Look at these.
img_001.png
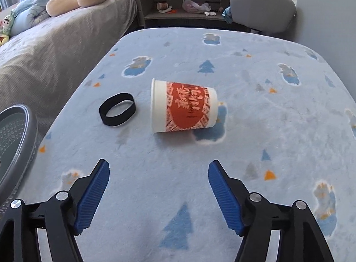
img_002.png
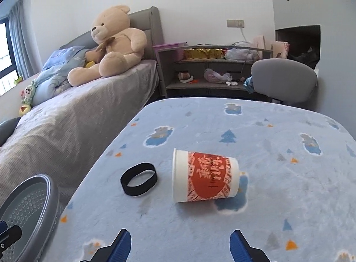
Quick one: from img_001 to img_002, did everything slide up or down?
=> down
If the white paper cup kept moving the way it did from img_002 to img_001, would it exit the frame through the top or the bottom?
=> the top
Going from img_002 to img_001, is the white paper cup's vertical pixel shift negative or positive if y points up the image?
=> positive
